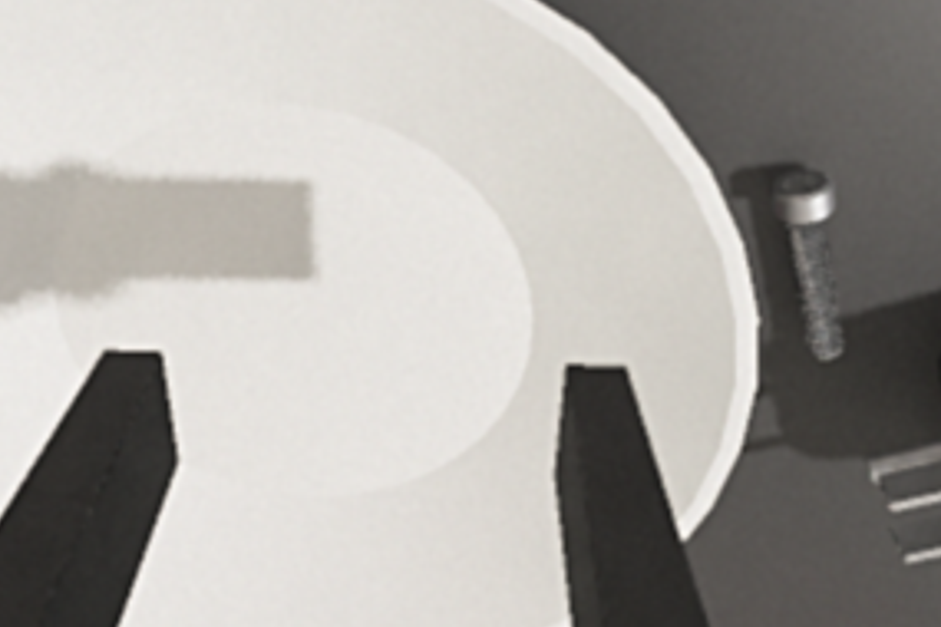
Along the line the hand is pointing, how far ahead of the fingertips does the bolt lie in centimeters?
4.2 cm
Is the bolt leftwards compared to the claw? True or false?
False
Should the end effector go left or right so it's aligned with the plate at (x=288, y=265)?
Left
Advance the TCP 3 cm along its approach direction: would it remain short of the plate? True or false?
True
